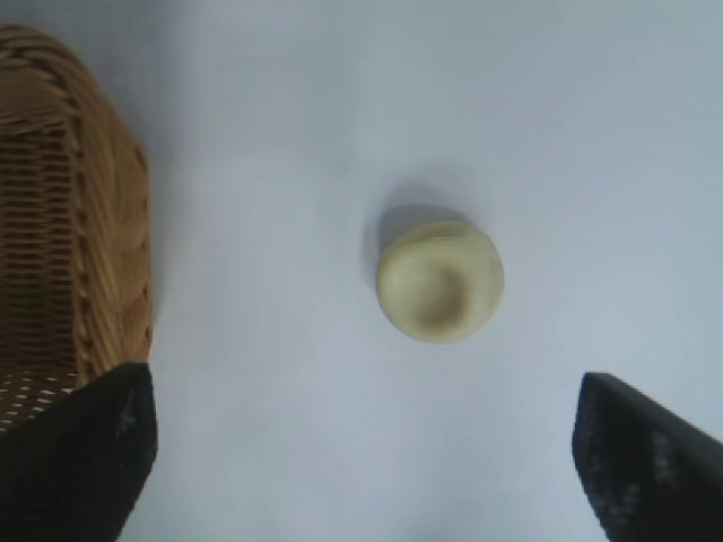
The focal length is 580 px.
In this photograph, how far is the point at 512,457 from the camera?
31.4 cm

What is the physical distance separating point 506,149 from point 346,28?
0.312ft

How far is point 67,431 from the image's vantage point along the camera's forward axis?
0.088 metres

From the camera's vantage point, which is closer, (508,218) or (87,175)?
(87,175)

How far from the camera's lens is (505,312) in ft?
0.969

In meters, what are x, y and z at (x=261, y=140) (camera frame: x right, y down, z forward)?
(-0.053, -0.060, 0.285)

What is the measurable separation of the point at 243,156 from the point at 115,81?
0.237 feet

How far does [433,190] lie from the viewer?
284 millimetres

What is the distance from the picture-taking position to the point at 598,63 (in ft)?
0.880

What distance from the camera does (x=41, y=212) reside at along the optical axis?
295mm

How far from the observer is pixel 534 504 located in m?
0.319

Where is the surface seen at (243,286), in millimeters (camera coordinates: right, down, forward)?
(-65, 13, 302)

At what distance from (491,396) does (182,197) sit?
19.2 cm

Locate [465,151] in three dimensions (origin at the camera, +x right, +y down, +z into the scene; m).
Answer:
(0.047, -0.053, 0.279)

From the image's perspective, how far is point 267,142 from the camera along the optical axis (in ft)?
0.934

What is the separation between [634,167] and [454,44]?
4.06 inches

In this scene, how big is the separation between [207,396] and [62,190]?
131 mm

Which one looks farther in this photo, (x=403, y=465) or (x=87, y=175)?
(x=403, y=465)

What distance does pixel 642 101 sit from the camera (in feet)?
0.886

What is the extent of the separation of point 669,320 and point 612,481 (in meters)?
0.213

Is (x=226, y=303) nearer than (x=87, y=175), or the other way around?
(x=87, y=175)
